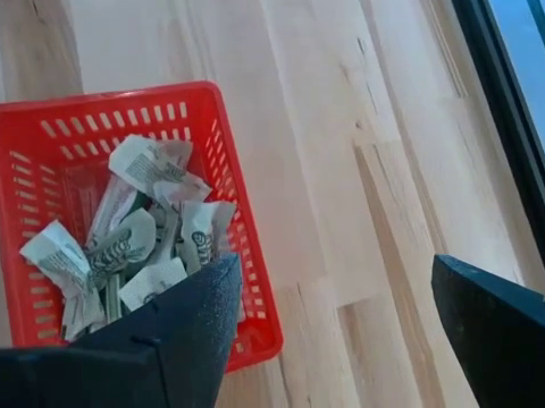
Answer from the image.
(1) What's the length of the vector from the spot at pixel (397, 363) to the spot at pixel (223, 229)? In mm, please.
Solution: 155 mm
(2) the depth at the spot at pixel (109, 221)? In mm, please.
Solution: 223 mm
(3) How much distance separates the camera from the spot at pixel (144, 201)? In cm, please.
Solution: 22.8 cm
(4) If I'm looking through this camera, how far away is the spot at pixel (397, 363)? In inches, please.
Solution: 9.8 in
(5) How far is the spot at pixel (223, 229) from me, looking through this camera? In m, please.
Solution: 0.206 m
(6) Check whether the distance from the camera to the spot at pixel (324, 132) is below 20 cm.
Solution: no
